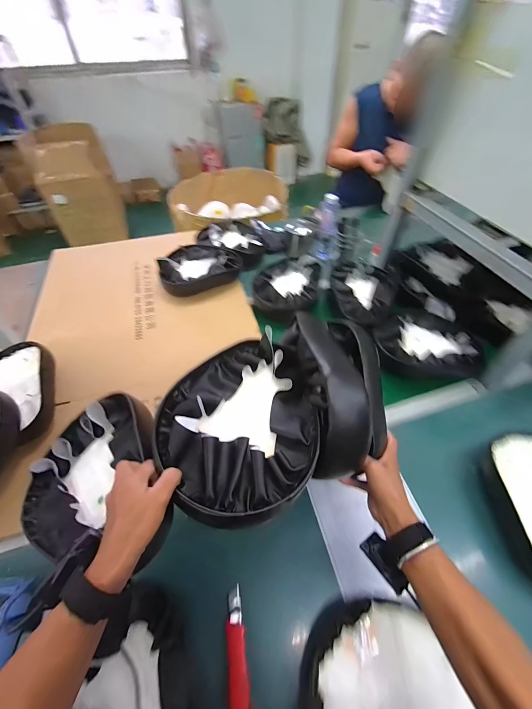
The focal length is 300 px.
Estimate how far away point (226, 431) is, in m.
0.399
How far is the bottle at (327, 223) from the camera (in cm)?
111.6
